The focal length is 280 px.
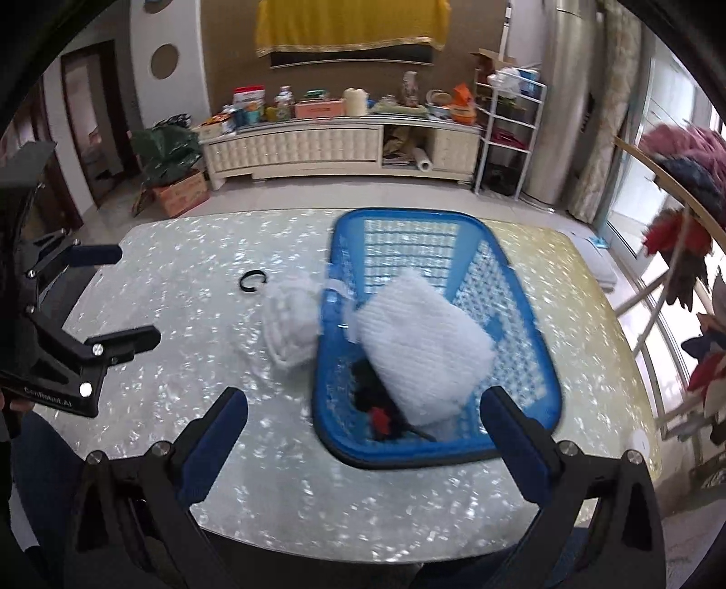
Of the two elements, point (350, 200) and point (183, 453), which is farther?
point (350, 200)

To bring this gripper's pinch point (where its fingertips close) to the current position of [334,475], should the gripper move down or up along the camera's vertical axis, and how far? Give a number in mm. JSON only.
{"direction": "down", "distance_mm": 135}

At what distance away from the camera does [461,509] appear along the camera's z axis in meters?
0.217

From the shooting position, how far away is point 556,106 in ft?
3.382

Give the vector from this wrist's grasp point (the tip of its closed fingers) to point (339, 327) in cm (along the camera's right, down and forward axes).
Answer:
(-2.1, -2.2, 8.5)

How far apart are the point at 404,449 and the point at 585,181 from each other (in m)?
2.046

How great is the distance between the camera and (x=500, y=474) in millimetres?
238

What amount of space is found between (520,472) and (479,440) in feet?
0.293

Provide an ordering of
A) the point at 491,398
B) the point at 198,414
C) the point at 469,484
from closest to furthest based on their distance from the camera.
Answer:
1. the point at 491,398
2. the point at 469,484
3. the point at 198,414

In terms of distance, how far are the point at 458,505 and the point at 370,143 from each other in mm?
1674

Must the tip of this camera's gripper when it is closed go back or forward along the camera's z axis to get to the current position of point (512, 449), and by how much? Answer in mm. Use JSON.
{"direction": "back", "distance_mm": 53}

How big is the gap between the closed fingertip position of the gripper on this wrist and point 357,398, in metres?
0.131

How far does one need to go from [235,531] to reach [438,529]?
0.208 metres

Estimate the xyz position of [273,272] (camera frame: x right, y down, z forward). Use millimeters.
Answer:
(-151, -60, 442)

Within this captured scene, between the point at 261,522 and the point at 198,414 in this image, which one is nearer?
the point at 261,522

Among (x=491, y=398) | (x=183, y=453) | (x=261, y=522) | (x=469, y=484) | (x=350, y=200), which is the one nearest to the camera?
(x=183, y=453)

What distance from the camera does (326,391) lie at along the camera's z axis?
0.555 ft

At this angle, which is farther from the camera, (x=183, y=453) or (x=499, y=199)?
(x=499, y=199)

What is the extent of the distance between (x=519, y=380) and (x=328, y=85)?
192.5cm

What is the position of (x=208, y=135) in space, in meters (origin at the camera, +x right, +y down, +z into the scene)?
(-0.959, -1.063, 1.260)

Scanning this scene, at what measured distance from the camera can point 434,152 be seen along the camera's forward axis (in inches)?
57.68

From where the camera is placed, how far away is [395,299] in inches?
9.96

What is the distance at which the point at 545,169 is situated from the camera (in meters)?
1.354

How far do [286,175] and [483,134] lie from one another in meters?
1.248

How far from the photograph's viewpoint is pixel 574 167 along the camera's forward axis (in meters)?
1.322

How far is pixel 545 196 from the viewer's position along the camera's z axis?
1.486 m

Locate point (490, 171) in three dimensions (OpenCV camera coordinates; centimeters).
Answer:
(81.1, -88.9, 151.7)
